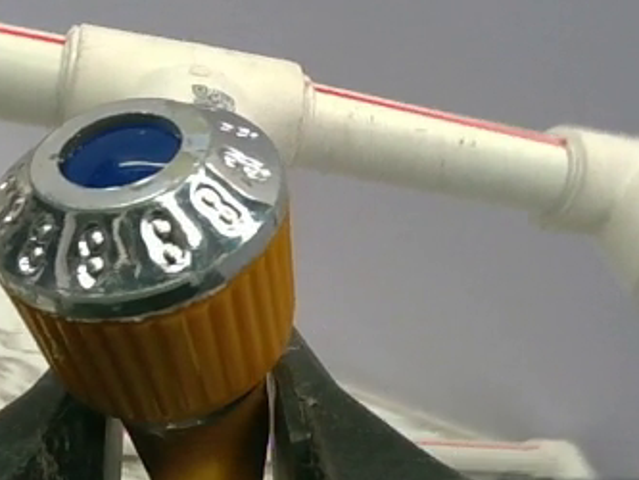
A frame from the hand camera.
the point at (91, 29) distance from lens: 186 millimeters.
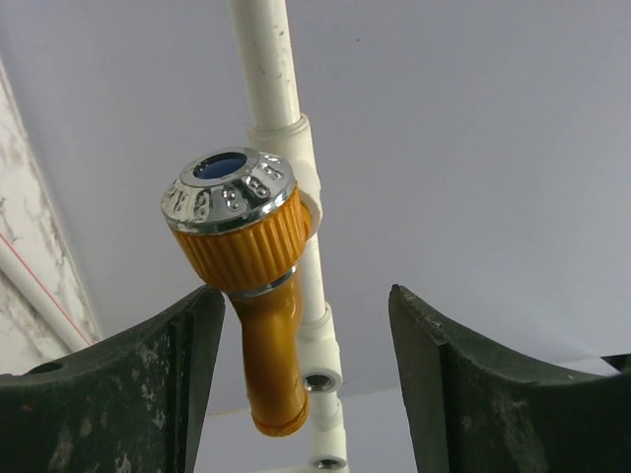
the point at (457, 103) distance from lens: 571 millimeters.
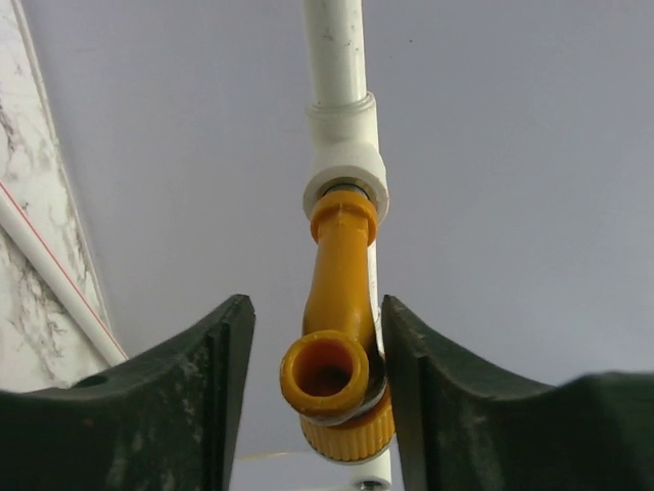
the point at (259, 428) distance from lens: 681 millimeters.
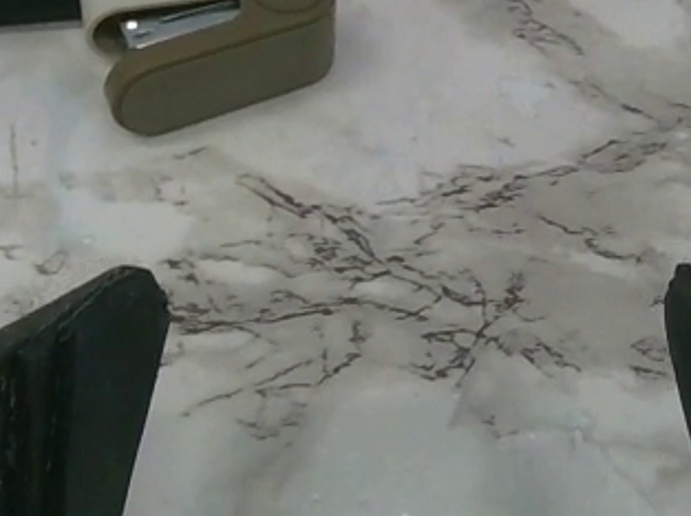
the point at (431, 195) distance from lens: 231 millimeters.
